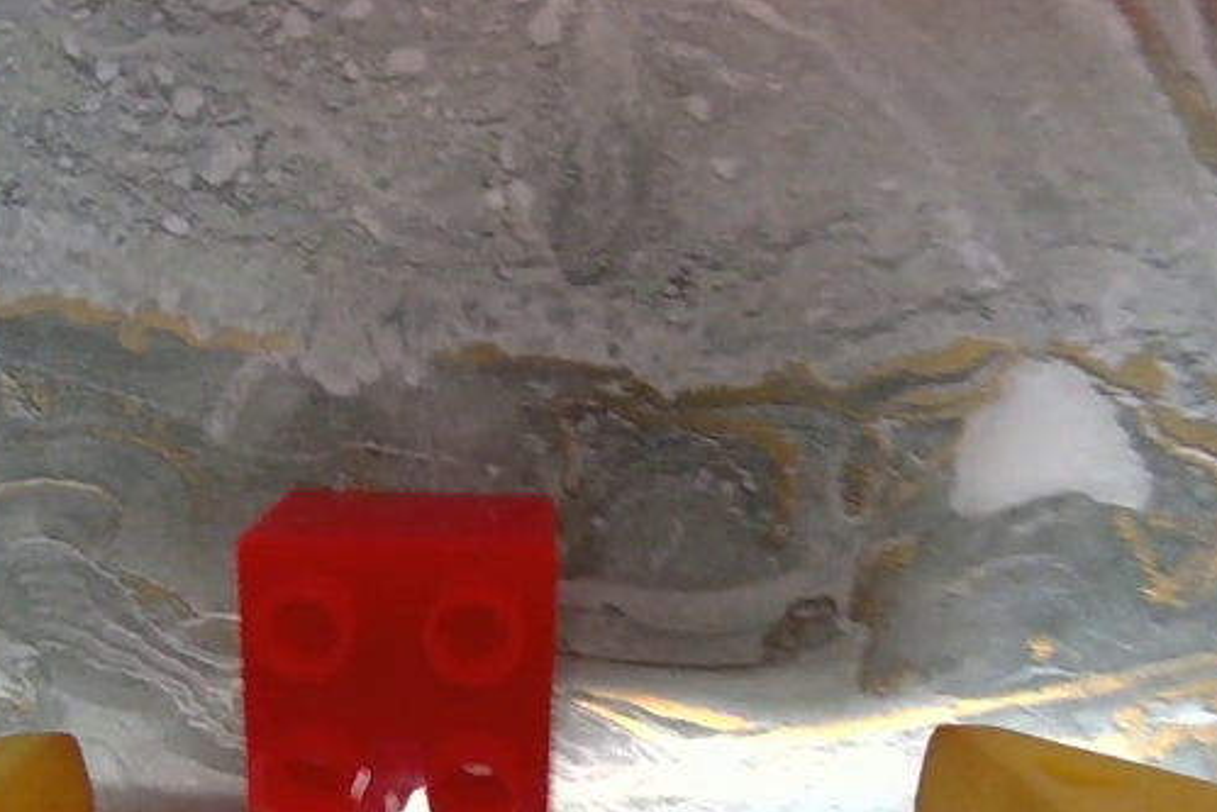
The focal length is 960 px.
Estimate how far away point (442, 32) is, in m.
0.10
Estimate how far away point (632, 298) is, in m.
0.11
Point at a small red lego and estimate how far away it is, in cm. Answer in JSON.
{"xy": [401, 608], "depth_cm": 9.3}
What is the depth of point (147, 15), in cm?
10.4
